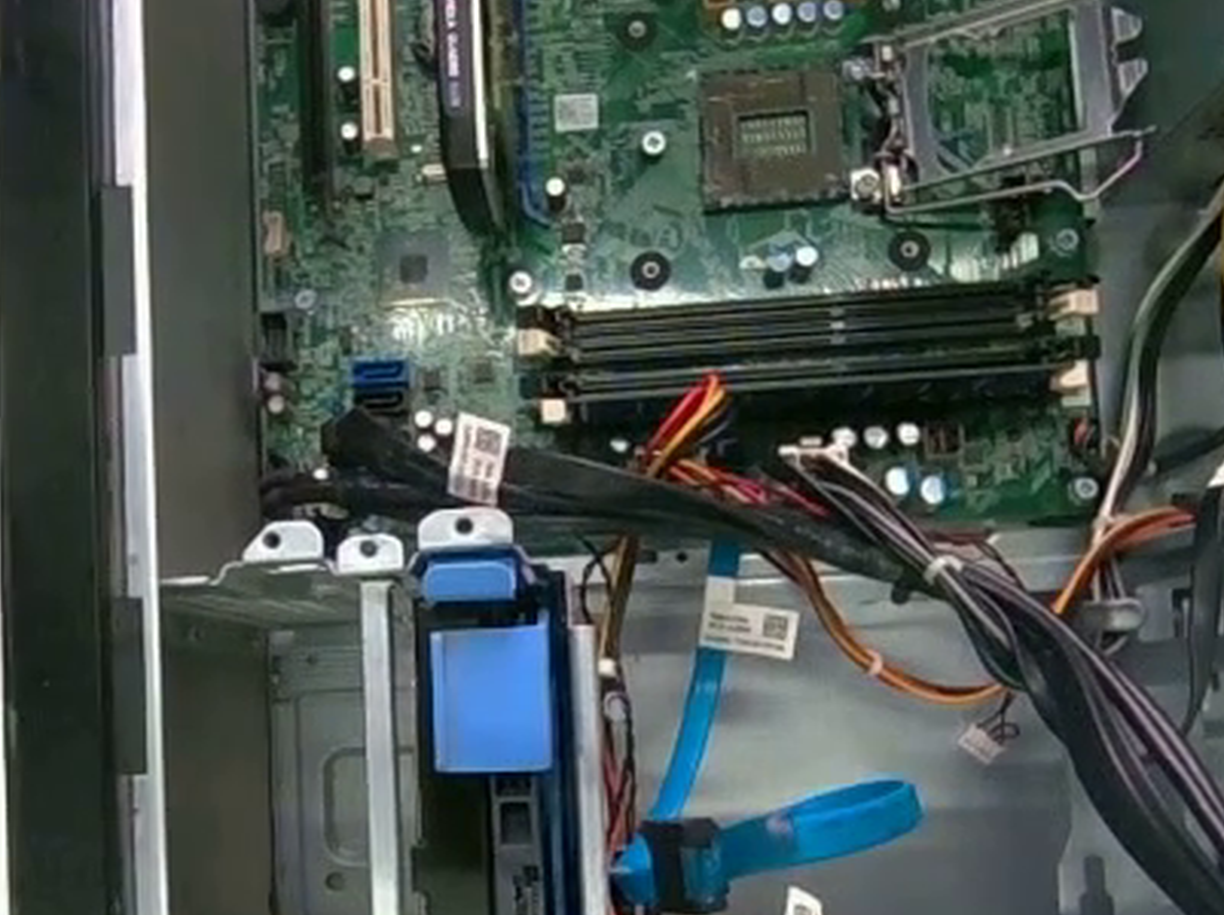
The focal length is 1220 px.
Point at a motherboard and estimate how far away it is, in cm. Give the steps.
Pixel: (608, 141)
Edges: (260, 202), (1091, 202)
Span in pixels = 1091 - 260 = 831 px
Actual span ≈ 24.6 cm
Depth = focal length · actual span / span in pixels = 1220 · 24.6 / 831 = 36.1 cm
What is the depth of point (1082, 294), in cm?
32.7
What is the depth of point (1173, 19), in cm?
30.5
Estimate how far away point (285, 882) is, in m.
0.38
